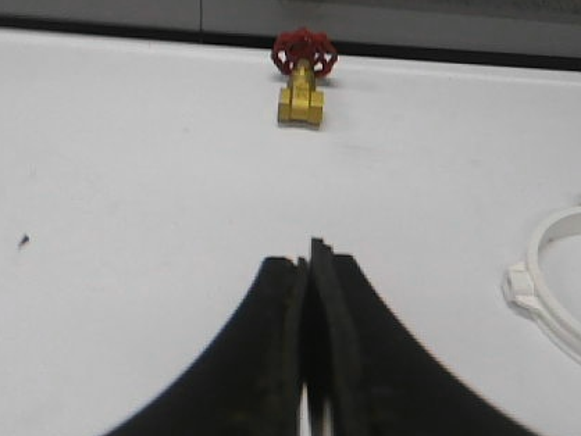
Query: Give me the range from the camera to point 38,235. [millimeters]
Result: 413
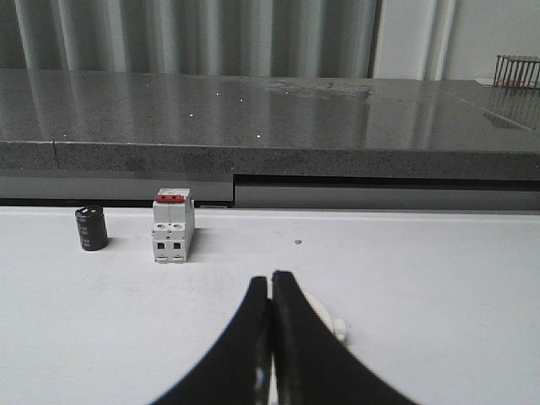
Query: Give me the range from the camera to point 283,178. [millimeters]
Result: 595
